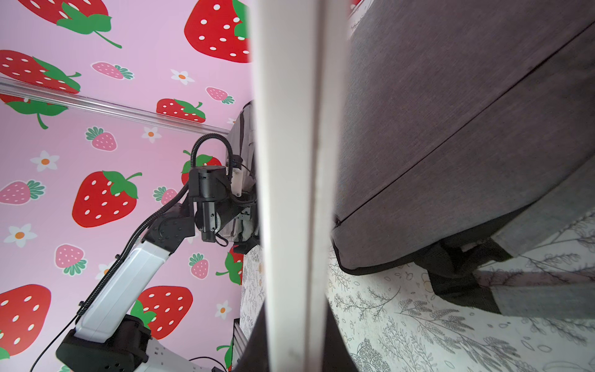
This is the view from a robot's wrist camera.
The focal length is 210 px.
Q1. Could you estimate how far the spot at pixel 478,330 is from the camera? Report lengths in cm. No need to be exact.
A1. 18 cm.

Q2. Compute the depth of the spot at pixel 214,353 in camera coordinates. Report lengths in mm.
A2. 805 mm.

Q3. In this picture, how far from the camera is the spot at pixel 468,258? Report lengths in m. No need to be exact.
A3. 0.17 m.

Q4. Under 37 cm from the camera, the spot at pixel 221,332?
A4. No.

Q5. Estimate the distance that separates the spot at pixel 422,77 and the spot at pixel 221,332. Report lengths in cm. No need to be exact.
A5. 99 cm.

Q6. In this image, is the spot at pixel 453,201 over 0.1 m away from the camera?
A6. Yes.

